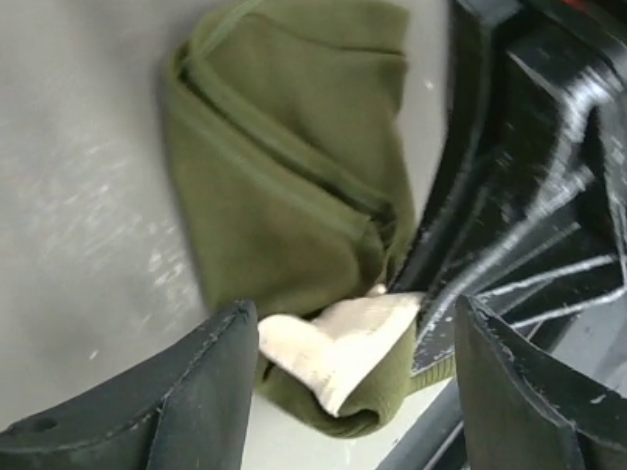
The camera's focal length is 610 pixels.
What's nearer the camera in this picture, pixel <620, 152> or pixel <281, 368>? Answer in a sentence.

The closer one is pixel <620, 152>.

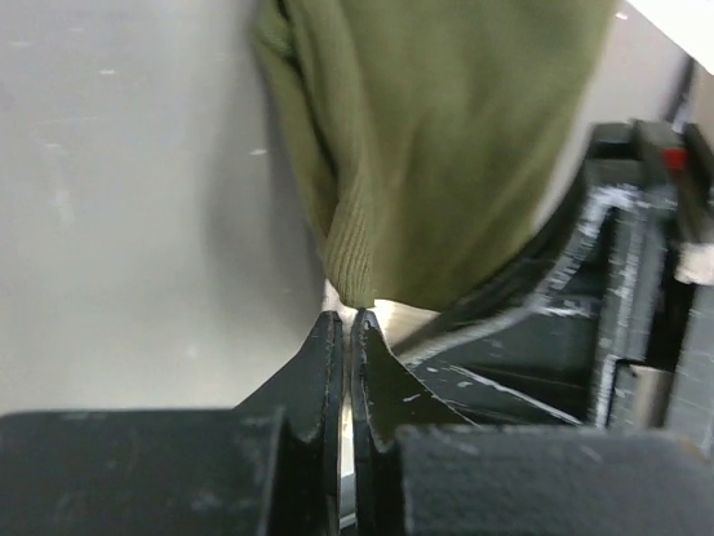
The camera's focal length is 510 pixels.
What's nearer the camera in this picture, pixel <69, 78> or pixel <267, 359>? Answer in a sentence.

The closer one is pixel <69, 78>.

